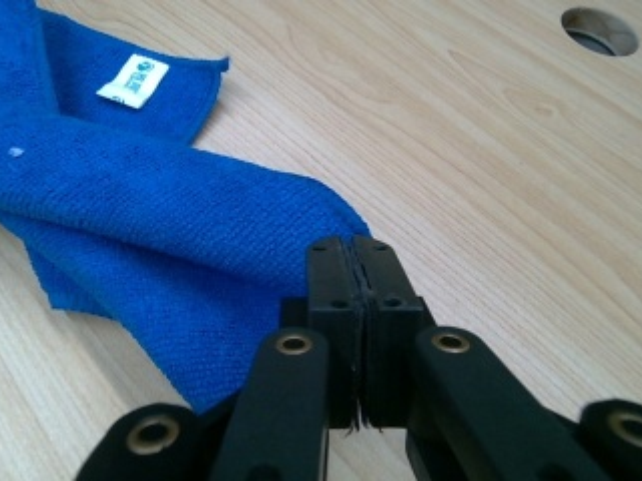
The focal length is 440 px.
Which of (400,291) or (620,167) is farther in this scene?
(620,167)

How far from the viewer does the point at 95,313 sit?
0.482 ft

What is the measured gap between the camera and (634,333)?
174 mm

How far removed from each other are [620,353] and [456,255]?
0.071 m

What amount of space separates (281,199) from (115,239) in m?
0.054

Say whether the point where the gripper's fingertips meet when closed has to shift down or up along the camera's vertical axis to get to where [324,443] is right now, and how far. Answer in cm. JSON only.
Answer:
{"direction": "down", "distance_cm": 1.7}

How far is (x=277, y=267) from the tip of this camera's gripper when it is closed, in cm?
1.8

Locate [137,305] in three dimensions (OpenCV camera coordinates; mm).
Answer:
(-52, 18, 121)

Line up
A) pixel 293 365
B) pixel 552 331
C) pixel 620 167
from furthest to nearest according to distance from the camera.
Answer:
pixel 620 167 > pixel 552 331 > pixel 293 365

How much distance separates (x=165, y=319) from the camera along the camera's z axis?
0.116m

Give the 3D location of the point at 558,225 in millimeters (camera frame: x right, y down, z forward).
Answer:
(106, -7, 196)

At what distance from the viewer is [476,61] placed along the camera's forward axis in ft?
0.815

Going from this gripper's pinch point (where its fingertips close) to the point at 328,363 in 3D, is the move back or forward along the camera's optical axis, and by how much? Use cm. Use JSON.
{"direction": "back", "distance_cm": 4.6}

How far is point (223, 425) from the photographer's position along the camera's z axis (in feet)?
0.211

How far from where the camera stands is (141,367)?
143mm

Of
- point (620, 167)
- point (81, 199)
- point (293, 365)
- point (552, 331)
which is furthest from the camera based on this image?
point (620, 167)

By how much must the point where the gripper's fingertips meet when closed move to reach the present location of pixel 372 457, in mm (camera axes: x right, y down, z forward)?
(10, 61, 26)

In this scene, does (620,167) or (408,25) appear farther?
(408,25)

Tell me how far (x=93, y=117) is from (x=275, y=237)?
12.7 cm

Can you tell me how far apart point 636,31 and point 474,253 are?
224mm

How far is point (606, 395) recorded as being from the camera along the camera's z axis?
16.0 cm

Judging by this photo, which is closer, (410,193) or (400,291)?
(400,291)

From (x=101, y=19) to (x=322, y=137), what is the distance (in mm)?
138

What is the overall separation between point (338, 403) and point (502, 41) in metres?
0.259

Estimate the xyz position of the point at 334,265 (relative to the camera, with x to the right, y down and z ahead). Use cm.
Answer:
(0.3, 0.5, 9.3)

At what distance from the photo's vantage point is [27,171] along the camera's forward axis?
0.134 m

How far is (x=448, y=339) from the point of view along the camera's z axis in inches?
2.84
